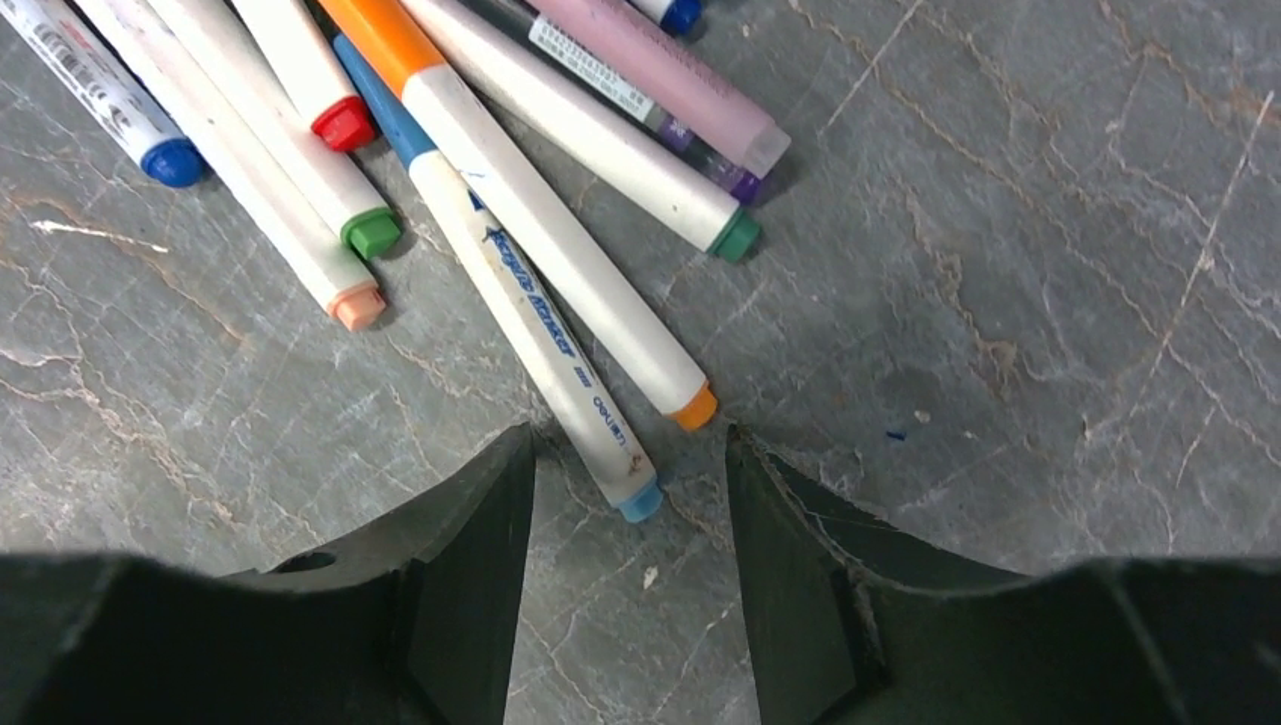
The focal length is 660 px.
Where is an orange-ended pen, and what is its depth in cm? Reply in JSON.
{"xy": [469, 120], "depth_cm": 13.5}
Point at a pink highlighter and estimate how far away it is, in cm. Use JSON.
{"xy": [745, 129], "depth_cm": 12.5}
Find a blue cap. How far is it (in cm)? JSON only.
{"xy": [411, 142], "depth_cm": 13.9}
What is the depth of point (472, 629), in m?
0.090
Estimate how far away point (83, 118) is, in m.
0.151
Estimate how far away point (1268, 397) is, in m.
0.145
